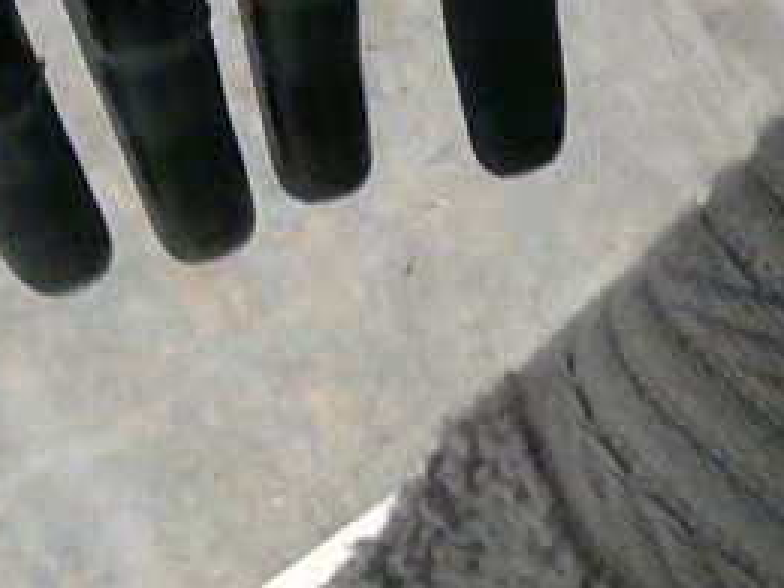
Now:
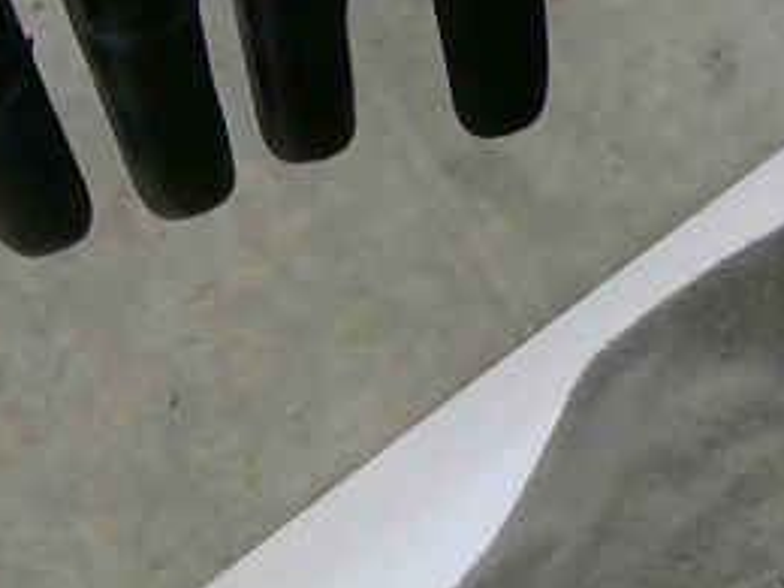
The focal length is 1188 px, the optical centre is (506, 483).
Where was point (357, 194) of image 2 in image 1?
[608, 50]
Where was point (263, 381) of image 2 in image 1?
[501, 251]
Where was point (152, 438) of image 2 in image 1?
[385, 308]
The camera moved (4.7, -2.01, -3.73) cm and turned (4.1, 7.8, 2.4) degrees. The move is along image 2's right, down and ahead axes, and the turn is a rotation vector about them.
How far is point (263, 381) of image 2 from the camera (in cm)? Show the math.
In image 1: (501, 251)
Lens distortion: small
Corrected for the turn = (501, 251) rotated by (-4.1, -7.8, -2.4) degrees = (331, 340)
Parallax in x = 331 - 263 = 68 px
Pixels from centre = 331 - 506 = -175 px
Depth = (focal length * move right - pixels from centre * move ahead) / parallax = (1188 * 4.7 - (-175) * (-3.73)) / 68 = (5583.6 - 652.75) / 68 = 4930.85 / 68 = 72.5 cm
